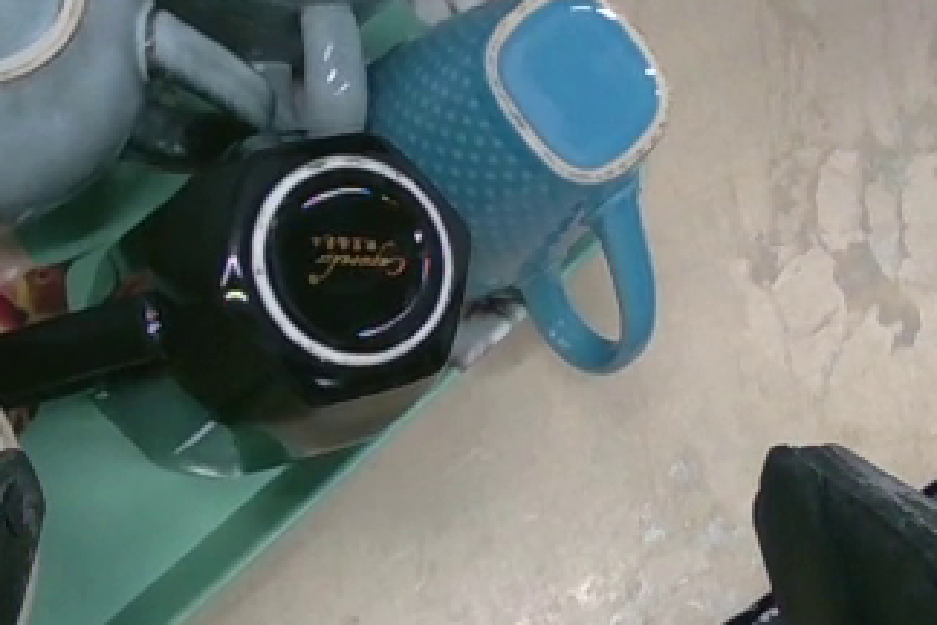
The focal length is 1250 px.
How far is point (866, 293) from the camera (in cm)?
48.9
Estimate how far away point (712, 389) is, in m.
0.45
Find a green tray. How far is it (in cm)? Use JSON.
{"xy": [151, 533], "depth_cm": 35.0}
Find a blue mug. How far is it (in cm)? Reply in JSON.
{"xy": [519, 99], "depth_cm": 30.8}
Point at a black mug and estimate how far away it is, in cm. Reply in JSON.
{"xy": [270, 345], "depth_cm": 26.0}
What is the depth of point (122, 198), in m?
0.36
